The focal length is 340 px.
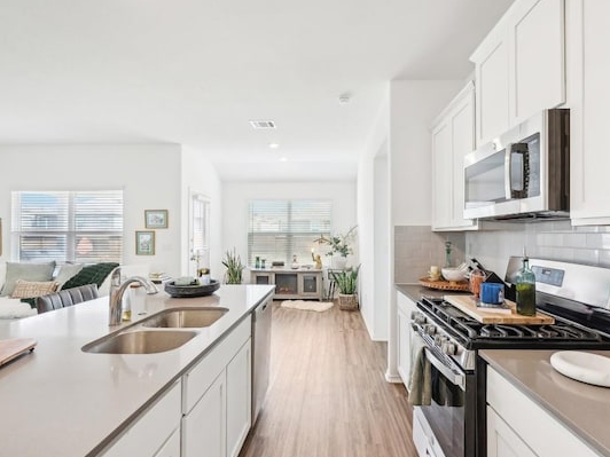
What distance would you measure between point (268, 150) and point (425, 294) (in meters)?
3.84

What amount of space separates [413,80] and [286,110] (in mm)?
1371

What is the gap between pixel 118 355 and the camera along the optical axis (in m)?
1.21

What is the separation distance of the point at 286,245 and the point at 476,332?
593cm

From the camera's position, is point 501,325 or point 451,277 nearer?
point 501,325

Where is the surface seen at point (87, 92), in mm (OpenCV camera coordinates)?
(-2058, -1296, 3333)

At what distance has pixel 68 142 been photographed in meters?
5.02

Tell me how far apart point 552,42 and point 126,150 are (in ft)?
17.3

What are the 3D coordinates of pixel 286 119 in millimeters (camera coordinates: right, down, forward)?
(-212, -1268, 3967)

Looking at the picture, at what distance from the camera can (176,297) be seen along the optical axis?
235 centimetres

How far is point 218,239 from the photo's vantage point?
22.7 ft

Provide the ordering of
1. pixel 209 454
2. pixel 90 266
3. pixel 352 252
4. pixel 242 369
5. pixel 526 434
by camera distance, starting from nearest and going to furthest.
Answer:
pixel 526 434 → pixel 209 454 → pixel 242 369 → pixel 90 266 → pixel 352 252

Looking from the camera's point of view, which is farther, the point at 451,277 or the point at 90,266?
the point at 90,266

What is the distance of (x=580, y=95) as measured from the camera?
1.14 m

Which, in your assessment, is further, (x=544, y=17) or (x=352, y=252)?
(x=352, y=252)

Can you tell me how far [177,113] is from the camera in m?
3.85

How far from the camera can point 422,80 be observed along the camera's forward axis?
9.61ft

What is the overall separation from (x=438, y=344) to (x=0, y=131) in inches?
225

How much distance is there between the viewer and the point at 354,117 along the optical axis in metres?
3.86

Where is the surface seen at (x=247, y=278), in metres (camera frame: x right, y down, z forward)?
(-1.17, 1.03, 6.92)

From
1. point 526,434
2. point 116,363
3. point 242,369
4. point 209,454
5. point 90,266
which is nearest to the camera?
point 526,434

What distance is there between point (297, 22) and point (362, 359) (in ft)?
9.94

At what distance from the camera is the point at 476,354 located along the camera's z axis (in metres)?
1.22
